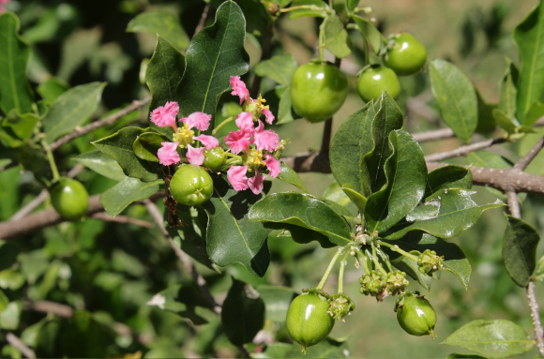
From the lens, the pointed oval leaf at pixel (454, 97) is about 22 cm away.
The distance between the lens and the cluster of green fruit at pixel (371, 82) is 19 cm.
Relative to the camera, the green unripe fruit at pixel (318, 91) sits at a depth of 18 cm.
